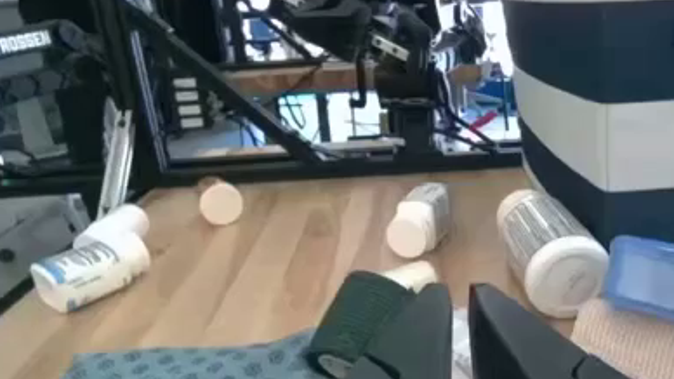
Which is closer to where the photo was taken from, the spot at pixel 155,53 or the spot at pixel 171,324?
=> The spot at pixel 171,324.
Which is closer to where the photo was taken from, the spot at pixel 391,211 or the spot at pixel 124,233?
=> The spot at pixel 124,233.
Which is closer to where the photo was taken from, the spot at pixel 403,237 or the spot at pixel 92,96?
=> The spot at pixel 403,237.
